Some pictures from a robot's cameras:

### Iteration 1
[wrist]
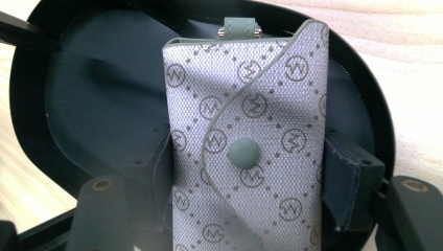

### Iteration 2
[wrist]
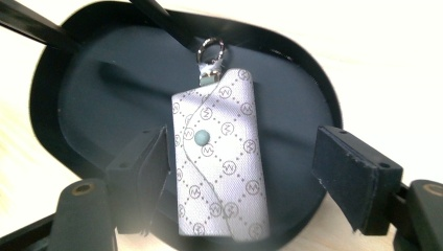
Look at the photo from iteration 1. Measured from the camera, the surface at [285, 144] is 8cm away.
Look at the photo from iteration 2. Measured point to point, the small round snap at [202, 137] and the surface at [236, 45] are 8cm apart.
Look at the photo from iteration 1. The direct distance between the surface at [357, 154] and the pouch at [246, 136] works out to 4cm.
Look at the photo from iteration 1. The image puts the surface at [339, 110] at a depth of 12cm.
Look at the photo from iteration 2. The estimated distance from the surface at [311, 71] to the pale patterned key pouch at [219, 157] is 8cm.
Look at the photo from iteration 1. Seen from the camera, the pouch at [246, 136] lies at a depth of 8cm.
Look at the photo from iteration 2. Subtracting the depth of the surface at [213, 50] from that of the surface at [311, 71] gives -4cm.
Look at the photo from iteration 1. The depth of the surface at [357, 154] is 7cm.
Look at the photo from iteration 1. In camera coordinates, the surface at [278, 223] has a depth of 8cm.
